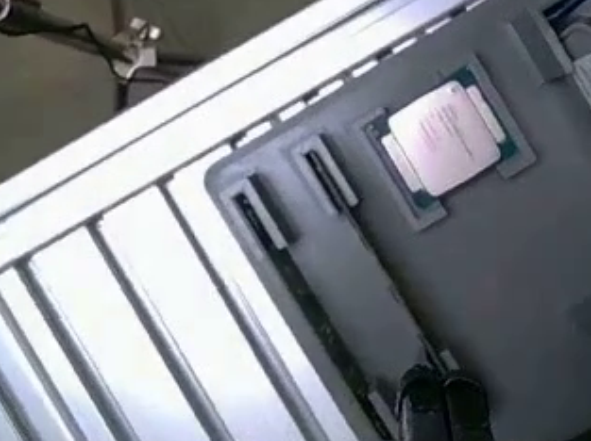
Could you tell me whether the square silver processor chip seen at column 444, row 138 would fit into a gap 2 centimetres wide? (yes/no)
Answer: no
